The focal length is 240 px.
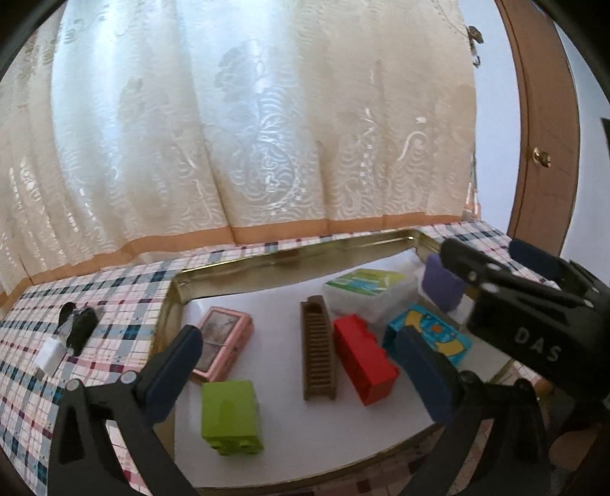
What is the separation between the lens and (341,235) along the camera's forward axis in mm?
368

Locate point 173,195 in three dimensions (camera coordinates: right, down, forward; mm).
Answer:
(-184, -97, 300)

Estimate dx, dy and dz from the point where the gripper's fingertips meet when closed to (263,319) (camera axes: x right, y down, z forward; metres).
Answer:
(-0.033, 0.022, 0.086)

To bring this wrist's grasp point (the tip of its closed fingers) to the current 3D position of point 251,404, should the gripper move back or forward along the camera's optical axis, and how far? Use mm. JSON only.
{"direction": "back", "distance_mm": 18}

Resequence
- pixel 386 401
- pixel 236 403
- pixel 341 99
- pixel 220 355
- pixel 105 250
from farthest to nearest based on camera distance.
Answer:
pixel 105 250
pixel 341 99
pixel 220 355
pixel 386 401
pixel 236 403

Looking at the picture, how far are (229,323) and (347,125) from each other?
29.3 cm

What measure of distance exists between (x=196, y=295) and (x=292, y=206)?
189mm

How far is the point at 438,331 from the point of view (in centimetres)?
14.8

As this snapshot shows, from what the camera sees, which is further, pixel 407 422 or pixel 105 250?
pixel 105 250

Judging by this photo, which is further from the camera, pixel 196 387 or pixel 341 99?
pixel 341 99

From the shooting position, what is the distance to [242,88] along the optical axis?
232 mm

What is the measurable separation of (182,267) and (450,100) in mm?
510

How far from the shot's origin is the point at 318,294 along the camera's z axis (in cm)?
24.3

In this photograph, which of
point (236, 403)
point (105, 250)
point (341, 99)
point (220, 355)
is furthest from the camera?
point (105, 250)

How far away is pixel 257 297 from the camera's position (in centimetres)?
24.2

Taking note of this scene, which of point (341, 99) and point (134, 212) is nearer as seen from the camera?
point (341, 99)

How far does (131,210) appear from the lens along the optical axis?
312mm

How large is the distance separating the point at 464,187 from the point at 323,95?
1.048ft

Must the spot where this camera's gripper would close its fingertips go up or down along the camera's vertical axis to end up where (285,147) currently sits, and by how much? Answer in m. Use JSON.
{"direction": "up", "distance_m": 0.186}

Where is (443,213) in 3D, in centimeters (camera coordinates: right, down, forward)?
(28.5, -9.3, 38.7)

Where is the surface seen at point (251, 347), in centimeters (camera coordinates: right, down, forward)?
(-4.0, 7.4, 18.9)

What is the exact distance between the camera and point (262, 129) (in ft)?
0.87

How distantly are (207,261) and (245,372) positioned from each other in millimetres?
207

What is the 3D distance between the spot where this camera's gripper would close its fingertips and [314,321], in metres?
0.07

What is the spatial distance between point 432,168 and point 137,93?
1.553 ft

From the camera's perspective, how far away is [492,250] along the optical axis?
12.08 inches

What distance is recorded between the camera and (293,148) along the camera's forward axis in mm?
286
